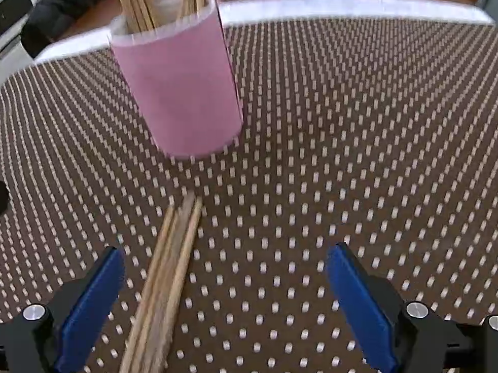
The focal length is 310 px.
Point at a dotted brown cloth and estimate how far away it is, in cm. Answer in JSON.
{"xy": [420, 144], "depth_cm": 20.7}
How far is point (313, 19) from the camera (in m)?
0.365
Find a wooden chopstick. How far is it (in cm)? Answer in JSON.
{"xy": [157, 364], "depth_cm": 14.5}
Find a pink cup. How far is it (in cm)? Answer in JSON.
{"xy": [177, 69], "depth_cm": 18.9}
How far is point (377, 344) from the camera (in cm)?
6.6
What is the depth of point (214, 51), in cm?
19.6
